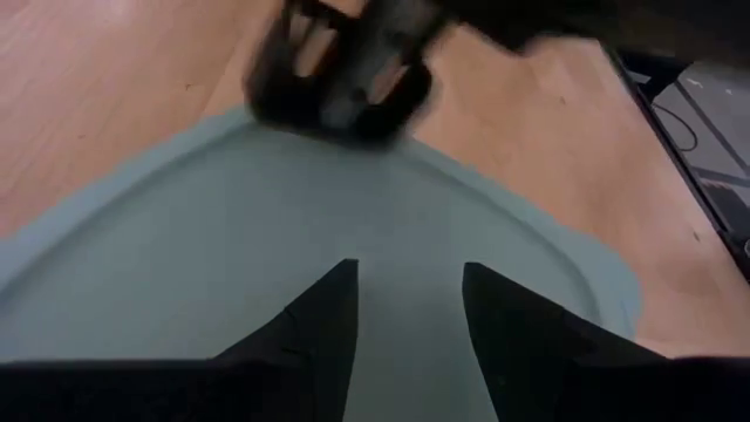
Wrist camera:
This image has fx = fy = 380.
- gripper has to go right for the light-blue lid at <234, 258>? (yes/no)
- no
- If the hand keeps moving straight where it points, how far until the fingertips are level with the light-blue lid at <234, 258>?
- roughly 1.3 centimetres
